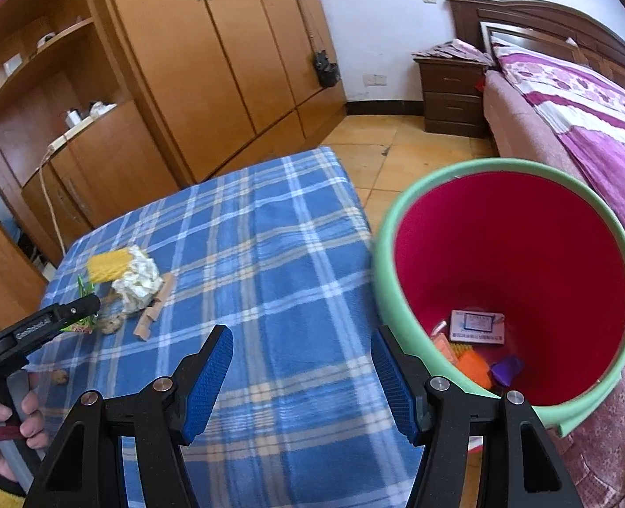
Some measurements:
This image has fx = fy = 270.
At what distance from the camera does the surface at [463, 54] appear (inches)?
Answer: 43.9 inches
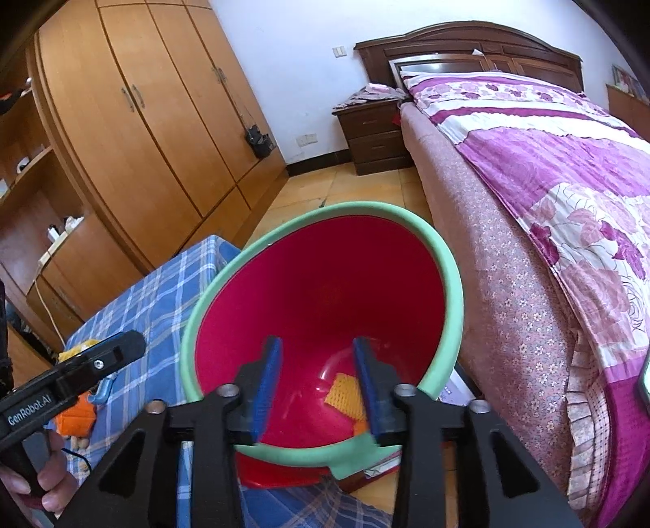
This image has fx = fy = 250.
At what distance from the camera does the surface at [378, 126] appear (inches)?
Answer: 56.0 inches
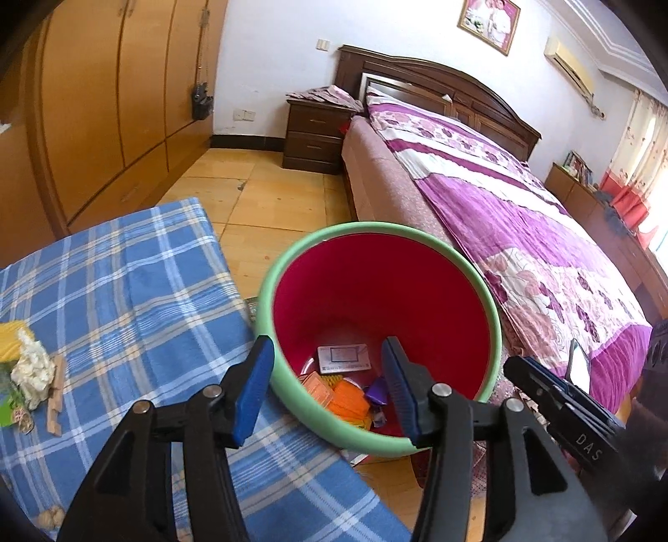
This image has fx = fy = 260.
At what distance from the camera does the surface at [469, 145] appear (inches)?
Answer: 56.7 inches
